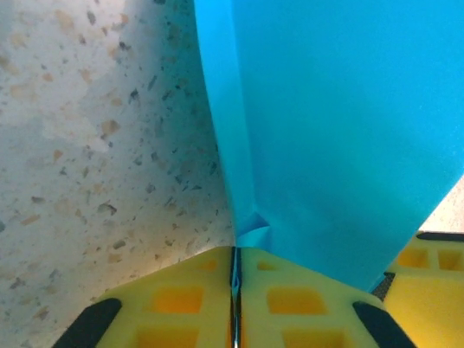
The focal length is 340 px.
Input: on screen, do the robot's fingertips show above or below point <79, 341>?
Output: Above.
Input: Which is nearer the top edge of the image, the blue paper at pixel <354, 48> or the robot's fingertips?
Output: The blue paper at pixel <354, 48>.
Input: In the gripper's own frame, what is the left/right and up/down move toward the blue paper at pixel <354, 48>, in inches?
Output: 1.1 inches right, 2.2 inches up.
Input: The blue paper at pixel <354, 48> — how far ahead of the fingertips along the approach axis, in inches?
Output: Approximately 0.5 inches.
